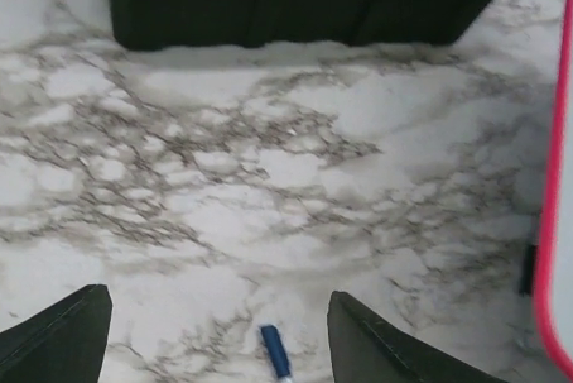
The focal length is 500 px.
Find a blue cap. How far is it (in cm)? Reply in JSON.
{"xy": [271, 340], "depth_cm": 37.3}
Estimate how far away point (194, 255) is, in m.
0.40
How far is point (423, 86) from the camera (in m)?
0.53
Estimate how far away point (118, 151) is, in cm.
42.3
